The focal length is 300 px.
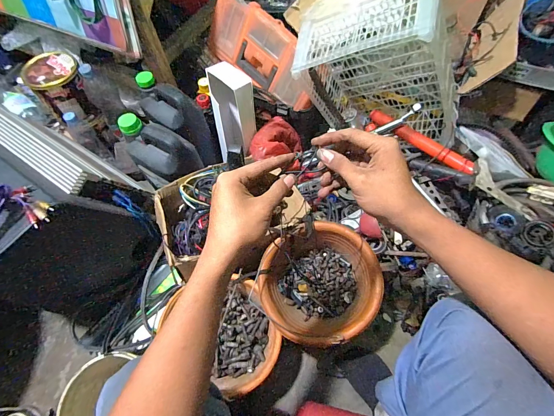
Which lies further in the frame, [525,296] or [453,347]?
[453,347]

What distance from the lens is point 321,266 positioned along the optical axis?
74.4 centimetres

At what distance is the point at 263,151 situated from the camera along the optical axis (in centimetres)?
84.5

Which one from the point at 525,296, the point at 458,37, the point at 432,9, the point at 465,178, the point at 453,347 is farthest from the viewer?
the point at 458,37

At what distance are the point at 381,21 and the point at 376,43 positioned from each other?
0.241 feet

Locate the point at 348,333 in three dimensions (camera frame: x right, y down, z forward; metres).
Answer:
(0.144, 0.252, 0.610)

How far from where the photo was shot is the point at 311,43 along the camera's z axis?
2.388ft

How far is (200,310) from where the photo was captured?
0.306 meters

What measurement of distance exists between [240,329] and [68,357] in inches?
18.40

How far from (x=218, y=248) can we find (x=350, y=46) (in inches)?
21.96

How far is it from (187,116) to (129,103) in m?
0.388

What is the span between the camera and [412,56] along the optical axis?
768 millimetres

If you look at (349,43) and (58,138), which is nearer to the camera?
(349,43)

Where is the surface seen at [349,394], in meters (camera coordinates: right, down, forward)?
(0.166, 0.429, 0.695)

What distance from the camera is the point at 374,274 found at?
0.645 meters

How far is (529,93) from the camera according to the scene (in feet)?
2.949

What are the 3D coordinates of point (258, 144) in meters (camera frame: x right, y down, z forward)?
(-0.053, -0.179, 0.849)

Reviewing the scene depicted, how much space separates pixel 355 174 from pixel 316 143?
66 millimetres

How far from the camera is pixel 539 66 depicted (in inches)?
33.61

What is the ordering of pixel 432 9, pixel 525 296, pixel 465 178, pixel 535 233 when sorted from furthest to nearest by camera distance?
pixel 465 178, pixel 535 233, pixel 432 9, pixel 525 296

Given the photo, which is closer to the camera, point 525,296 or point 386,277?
point 525,296

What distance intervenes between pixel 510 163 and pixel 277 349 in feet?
2.700

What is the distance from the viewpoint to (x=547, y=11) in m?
0.847
